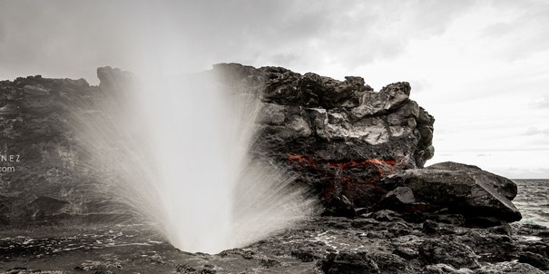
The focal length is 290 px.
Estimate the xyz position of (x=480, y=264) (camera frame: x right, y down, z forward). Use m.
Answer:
(6.13, 3.79, 9.52)

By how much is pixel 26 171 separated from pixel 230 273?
67.9 ft

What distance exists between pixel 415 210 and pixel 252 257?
14.1m

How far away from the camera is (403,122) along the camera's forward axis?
99.2 feet

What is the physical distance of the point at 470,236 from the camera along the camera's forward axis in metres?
13.0

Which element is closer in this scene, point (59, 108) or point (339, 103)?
point (59, 108)

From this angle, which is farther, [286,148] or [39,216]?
[286,148]

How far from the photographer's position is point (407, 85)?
103 ft

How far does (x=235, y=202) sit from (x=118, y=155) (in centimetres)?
1084

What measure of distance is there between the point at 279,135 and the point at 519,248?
18500 millimetres

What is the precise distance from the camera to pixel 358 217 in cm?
2094

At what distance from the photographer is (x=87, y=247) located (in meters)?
12.1

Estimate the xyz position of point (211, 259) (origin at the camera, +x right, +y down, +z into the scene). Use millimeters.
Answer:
(-2200, 4247, 10242)

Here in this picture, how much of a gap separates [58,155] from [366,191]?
25.4 metres

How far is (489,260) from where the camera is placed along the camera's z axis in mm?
10628

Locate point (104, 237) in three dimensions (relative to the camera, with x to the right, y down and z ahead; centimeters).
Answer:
(-860, 505, 1443)

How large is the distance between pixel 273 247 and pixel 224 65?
22403 mm

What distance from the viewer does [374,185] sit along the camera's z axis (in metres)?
26.3

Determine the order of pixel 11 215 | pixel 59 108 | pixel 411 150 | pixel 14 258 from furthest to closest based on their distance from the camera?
1. pixel 411 150
2. pixel 59 108
3. pixel 11 215
4. pixel 14 258

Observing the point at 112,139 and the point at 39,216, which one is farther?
the point at 112,139

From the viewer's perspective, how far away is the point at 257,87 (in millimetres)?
29842

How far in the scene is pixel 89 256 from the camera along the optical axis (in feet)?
34.7

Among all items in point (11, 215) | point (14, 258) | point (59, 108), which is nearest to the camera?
point (14, 258)
